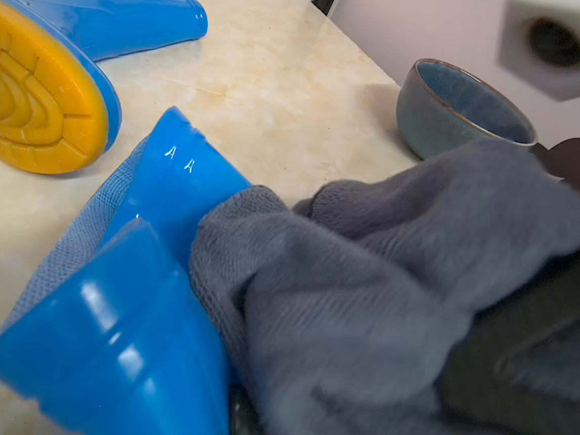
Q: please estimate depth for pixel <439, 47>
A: Around 24 in.
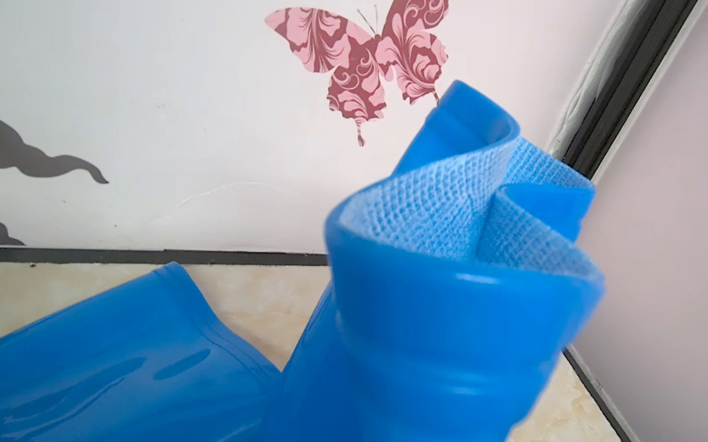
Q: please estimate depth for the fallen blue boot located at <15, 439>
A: Around 10 in.
